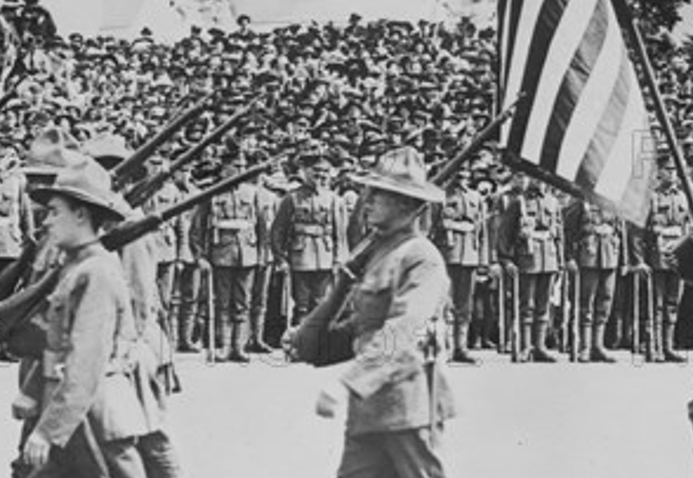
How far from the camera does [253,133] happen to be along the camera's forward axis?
1208 cm

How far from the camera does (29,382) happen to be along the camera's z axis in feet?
28.4

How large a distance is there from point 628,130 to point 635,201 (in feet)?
1.69

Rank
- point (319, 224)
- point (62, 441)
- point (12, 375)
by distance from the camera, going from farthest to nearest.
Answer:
point (319, 224) → point (12, 375) → point (62, 441)

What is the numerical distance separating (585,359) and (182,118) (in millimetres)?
5260

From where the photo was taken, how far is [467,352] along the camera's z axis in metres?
13.9

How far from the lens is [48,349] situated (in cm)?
838

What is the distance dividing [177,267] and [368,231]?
494cm

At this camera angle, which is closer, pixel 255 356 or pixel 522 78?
pixel 522 78

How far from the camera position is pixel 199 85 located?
11329 mm

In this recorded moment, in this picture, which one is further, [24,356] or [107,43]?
[107,43]

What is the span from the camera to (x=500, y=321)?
14437 millimetres

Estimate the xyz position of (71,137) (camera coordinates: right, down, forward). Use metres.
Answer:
(-1.33, -0.49, 10.76)

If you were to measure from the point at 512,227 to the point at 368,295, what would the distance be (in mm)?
6133

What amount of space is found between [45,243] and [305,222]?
525 centimetres

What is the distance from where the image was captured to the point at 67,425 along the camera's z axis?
819cm

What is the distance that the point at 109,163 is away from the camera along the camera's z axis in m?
9.51

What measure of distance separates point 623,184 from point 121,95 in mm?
2661

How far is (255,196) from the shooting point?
14389 mm

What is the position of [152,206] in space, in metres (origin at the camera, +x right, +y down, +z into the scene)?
(-0.97, -0.17, 11.12)

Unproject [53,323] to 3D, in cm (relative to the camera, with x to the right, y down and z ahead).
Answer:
(-110, 32, 837)

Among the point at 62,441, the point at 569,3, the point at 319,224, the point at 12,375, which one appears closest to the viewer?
the point at 62,441

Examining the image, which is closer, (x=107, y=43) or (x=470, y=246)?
(x=107, y=43)
